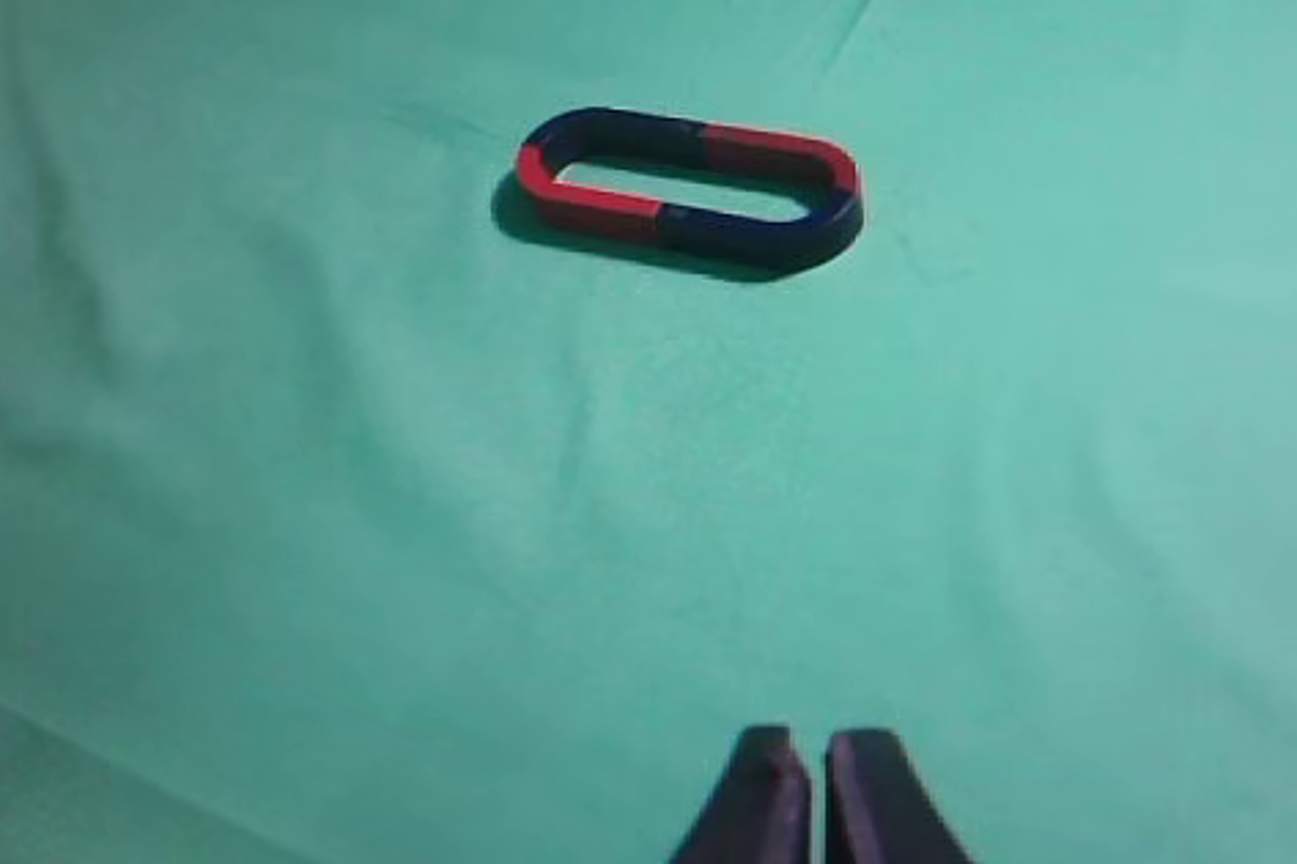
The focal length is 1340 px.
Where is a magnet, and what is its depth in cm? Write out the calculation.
Location: (760, 231)
Edges: (516, 165), (861, 215)
Size in the image = √((861 − 516)² + (215 − 165)²) = 349 px
Actual size ≈ 14.9 cm
Depth = focal length × actual size / size in the image = 1340 × 14.9 / 349 = 57.2 cm
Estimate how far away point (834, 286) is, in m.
0.55
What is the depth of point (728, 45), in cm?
64.0
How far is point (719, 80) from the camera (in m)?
0.63
